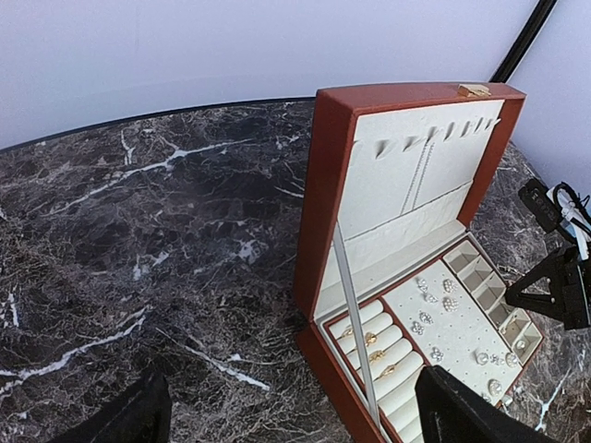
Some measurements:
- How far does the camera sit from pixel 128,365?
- 23.9 centimetres.
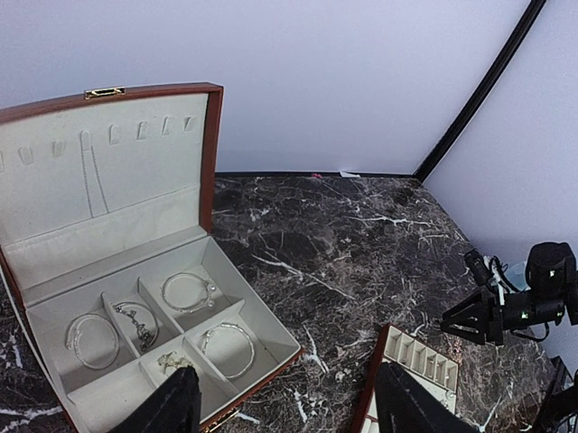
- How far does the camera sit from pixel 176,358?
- 29.1 centimetres.
